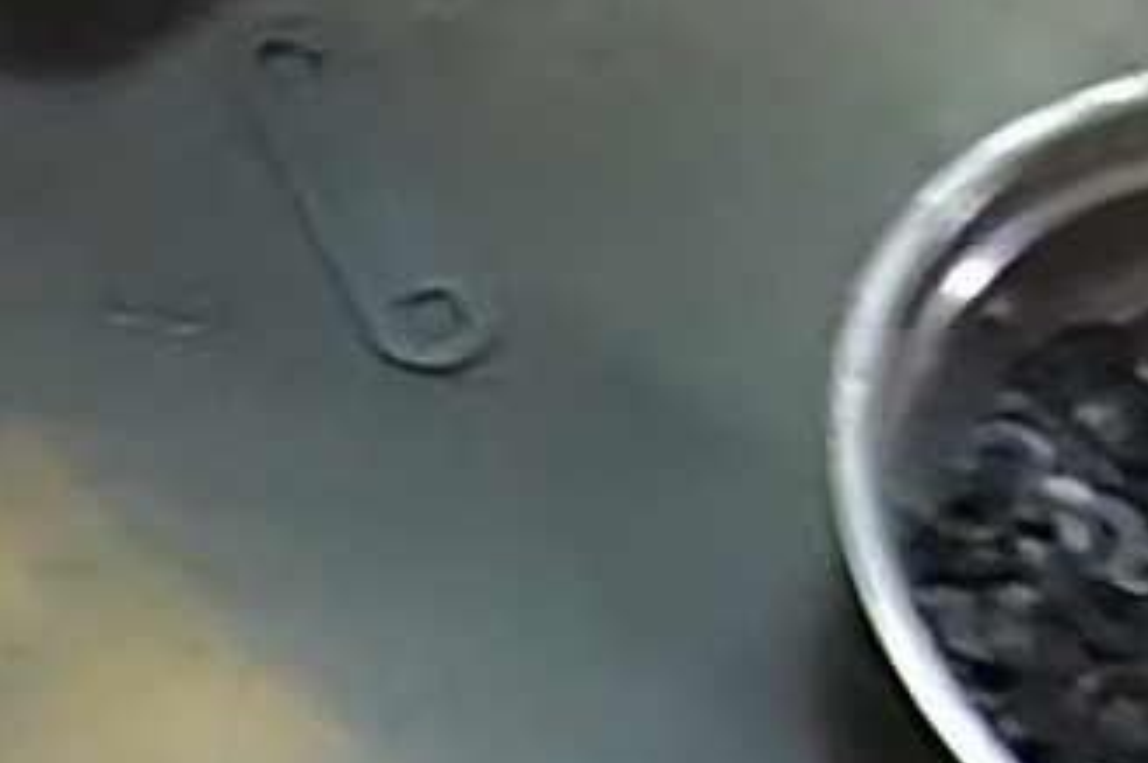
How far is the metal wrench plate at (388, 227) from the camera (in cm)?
58.2
